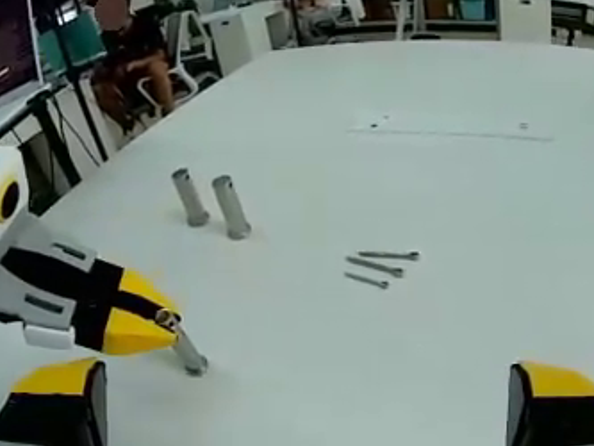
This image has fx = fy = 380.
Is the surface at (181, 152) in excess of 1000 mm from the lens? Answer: no
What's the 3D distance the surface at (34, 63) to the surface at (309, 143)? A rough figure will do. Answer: 532 mm
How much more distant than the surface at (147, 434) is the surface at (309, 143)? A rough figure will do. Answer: 303 mm
